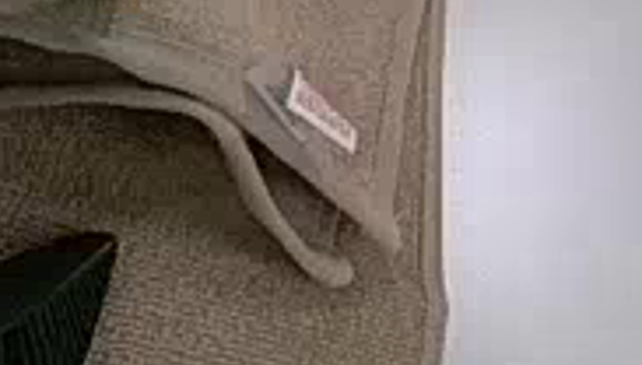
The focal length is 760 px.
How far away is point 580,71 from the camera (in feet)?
1.160

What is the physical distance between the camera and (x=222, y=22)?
9.22 inches

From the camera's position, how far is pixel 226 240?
0.229m

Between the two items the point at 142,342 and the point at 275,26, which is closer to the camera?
the point at 142,342

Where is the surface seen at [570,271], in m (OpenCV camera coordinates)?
(0.097, 0.035, 0.293)

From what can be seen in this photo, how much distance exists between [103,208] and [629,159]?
236mm

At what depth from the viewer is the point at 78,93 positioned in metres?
0.213

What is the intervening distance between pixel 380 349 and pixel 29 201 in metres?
0.109

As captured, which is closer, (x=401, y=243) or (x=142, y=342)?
(x=142, y=342)

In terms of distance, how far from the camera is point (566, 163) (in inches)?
12.60

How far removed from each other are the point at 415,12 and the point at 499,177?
0.240ft

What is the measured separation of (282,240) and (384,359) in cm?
4.8

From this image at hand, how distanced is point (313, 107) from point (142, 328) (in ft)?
0.275

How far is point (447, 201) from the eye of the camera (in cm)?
28.0

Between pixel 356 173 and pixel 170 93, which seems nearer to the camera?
pixel 170 93

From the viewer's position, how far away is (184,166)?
0.763 ft

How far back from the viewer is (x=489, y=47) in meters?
0.329

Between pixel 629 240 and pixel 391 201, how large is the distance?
0.126m

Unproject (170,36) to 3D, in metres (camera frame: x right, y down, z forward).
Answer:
(-0.043, -0.042, 0.219)

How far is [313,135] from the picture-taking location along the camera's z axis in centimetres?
23.7

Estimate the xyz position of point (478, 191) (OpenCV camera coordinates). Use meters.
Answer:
(0.061, 0.003, 0.289)
